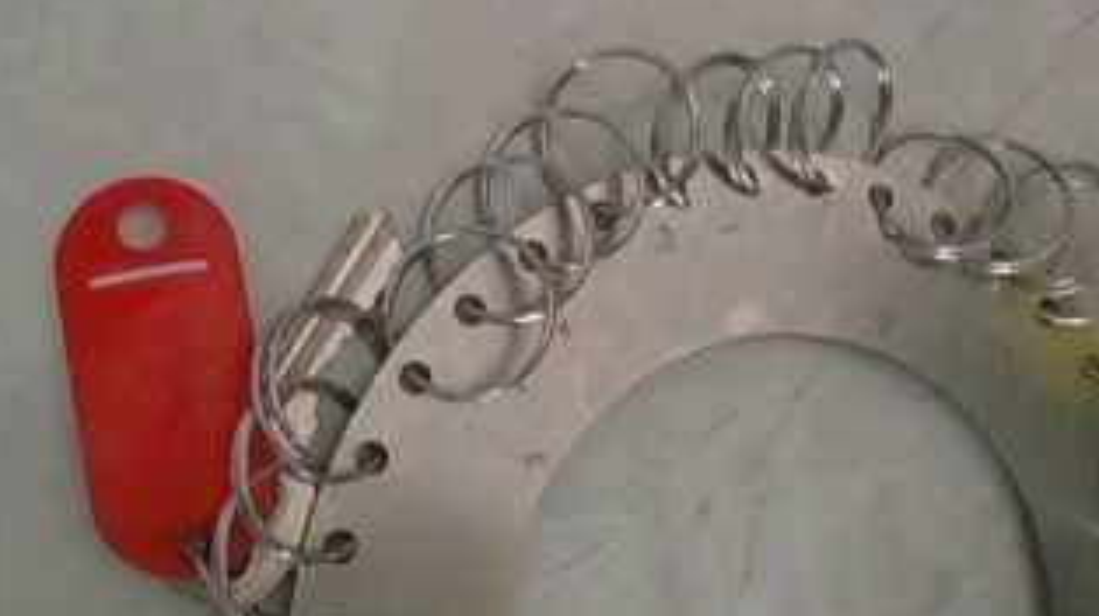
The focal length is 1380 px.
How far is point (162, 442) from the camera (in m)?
0.167
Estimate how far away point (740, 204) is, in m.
0.202
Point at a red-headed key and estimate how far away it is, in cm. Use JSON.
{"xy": [152, 295], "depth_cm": 16.9}
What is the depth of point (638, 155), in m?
0.198
